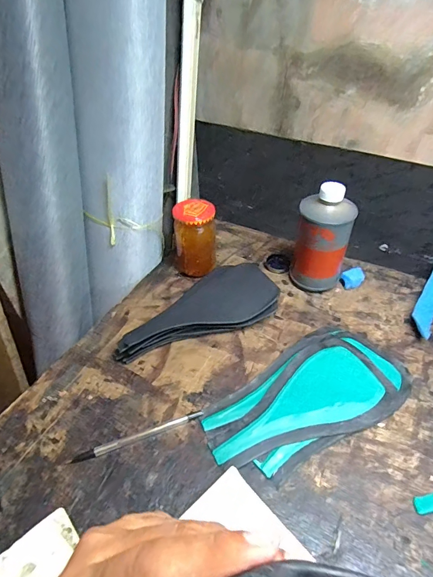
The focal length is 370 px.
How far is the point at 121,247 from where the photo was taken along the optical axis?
551 millimetres

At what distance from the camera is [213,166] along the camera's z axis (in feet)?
2.321

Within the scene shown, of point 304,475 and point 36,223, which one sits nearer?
point 304,475

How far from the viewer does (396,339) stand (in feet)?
1.585

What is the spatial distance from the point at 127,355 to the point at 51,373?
9.7 cm

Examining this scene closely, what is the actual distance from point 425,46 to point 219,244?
1.268ft

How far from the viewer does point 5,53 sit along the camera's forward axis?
409 millimetres

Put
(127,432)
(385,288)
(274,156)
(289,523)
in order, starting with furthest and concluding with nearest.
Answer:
1. (274,156)
2. (385,288)
3. (127,432)
4. (289,523)

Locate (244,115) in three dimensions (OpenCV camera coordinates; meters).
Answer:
(0.047, -0.290, 0.618)

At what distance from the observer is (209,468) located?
0.368m

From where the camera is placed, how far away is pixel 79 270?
573 millimetres

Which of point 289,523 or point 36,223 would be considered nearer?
point 289,523

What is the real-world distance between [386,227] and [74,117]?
1.633 ft

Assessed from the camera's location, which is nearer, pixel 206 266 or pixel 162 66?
pixel 162 66

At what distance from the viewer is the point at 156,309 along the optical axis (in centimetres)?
53.2

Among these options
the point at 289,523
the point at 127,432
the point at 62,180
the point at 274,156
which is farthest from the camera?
the point at 274,156

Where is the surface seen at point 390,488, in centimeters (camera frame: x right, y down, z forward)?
(16.7, 19.3, 35.4)

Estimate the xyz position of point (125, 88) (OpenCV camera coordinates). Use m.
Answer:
(-0.109, -0.239, 0.441)

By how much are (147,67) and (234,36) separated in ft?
0.651

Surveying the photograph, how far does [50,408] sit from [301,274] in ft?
1.216

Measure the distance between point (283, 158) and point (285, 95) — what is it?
0.097 m

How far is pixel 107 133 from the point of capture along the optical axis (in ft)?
1.540

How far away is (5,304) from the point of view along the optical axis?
1.940 feet
